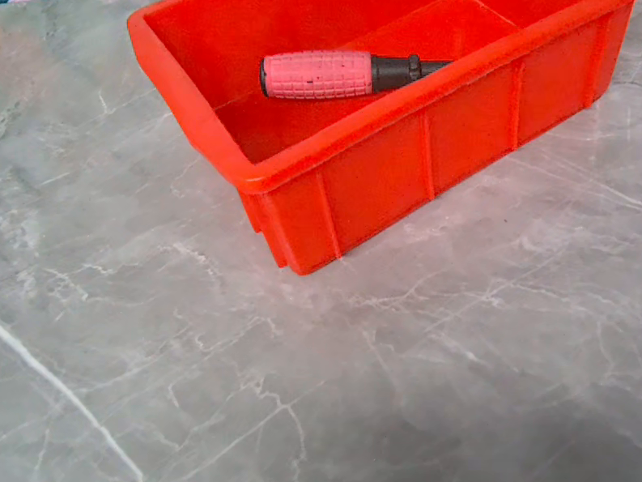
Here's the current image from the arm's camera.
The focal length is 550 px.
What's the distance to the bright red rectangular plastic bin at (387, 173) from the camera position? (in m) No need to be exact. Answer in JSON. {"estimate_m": 0.21}
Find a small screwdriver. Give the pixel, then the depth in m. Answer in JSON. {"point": [326, 74], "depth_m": 0.27}
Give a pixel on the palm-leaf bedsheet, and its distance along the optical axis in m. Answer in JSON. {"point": null, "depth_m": null}
